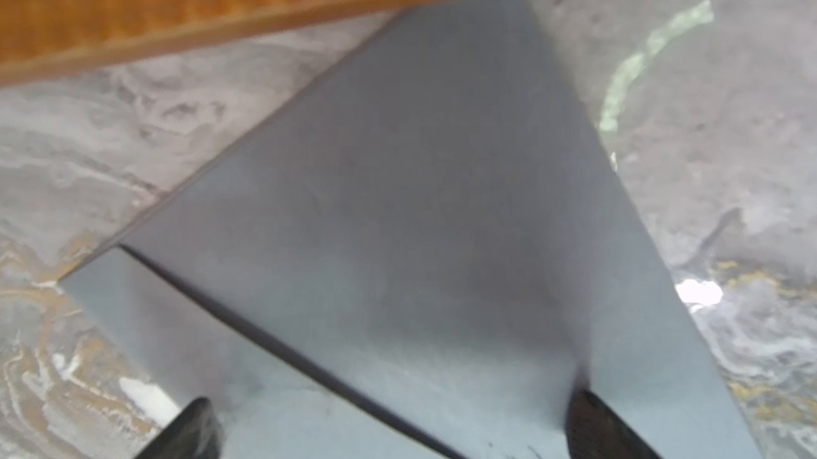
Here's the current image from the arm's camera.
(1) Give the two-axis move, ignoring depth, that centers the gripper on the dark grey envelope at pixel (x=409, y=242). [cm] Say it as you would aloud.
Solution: Zero centimetres to the right, then four centimetres up.
